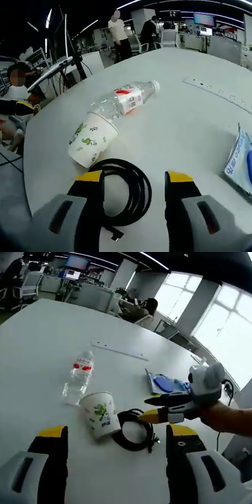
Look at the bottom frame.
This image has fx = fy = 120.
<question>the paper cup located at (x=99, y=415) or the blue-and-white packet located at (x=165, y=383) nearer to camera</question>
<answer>paper cup</answer>
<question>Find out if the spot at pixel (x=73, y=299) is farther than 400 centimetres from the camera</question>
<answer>No</answer>
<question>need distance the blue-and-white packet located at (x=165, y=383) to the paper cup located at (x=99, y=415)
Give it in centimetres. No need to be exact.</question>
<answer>36</answer>
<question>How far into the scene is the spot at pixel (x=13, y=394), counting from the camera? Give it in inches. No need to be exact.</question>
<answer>7</answer>
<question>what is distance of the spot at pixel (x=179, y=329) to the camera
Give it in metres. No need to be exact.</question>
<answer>2.88</answer>
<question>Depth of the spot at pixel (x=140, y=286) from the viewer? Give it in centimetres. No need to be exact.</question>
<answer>483</answer>
